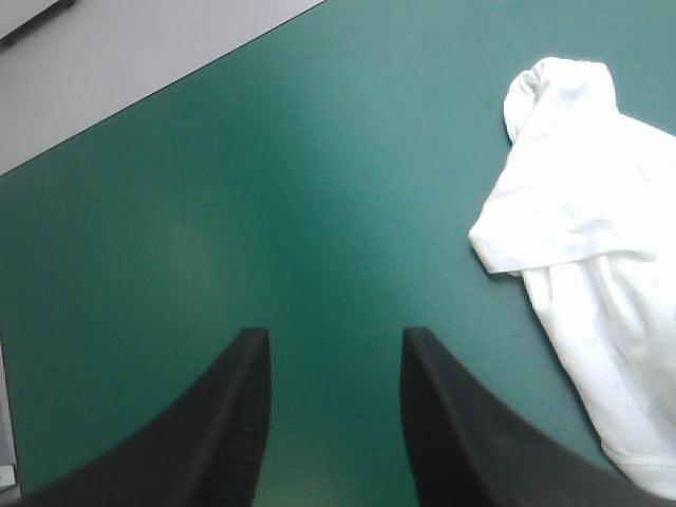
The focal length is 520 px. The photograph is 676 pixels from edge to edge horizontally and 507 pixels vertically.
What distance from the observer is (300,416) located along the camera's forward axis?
420 millimetres

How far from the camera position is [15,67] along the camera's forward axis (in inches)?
71.67

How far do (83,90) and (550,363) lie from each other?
1712mm

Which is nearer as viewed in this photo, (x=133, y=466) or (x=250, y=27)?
(x=133, y=466)

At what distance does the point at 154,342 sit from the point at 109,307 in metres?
0.063

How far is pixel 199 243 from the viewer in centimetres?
49.7

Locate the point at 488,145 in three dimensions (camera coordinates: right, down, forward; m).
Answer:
(0.134, -0.072, 0.454)

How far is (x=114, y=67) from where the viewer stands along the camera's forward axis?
66.68 inches

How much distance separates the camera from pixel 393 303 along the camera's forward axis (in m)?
0.430

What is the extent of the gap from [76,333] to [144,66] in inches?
53.51

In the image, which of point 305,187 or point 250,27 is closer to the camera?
point 305,187

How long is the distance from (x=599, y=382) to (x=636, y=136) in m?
0.197

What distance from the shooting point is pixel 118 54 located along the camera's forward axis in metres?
1.707

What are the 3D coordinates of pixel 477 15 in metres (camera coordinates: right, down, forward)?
(0.136, -0.201, 0.498)

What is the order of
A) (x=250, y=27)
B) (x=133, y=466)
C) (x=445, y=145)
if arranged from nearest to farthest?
(x=133, y=466) → (x=445, y=145) → (x=250, y=27)

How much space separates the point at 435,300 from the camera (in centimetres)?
42.2

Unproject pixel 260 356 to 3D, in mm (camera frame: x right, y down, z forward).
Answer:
(-14, 25, 103)

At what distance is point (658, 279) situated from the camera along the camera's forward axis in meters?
0.385

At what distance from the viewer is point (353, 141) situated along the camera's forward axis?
1.609ft

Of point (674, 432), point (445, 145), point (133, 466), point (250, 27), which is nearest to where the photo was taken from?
point (133, 466)

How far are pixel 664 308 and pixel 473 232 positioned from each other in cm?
14.3

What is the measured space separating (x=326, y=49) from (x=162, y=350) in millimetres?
332

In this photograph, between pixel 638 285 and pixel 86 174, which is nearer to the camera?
pixel 638 285
